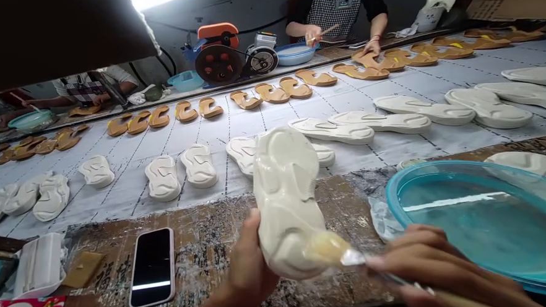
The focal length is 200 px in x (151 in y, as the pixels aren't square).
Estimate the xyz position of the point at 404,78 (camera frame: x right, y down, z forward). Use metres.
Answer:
(0.481, -0.374, 0.870)

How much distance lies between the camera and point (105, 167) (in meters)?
0.603

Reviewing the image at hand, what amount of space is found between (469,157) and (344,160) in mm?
228

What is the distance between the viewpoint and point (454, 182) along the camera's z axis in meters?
0.410

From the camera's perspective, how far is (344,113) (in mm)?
713

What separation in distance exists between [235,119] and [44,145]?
1.006m

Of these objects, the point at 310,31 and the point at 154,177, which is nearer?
the point at 154,177

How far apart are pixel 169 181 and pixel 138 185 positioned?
0.471ft

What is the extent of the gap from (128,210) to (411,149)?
0.761 m

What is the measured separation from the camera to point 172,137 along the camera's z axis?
74.2 centimetres

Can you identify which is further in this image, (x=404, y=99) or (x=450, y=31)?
(x=450, y=31)

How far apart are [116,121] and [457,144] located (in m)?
1.294

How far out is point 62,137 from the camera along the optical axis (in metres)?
0.835

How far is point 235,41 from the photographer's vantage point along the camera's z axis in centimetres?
86.1

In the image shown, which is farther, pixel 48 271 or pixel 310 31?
pixel 310 31

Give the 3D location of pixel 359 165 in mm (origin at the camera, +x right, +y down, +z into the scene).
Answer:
(208, 39, 541)

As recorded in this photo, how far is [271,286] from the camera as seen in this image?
194mm

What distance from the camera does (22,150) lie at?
801 millimetres

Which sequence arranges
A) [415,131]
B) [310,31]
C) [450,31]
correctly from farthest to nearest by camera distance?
[450,31] > [310,31] > [415,131]

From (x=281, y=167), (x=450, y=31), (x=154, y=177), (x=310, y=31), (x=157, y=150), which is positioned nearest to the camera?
(x=281, y=167)

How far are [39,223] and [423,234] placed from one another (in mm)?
877

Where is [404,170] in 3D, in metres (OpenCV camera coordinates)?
(0.217, 0.039, 0.385)

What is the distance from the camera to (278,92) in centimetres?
90.0
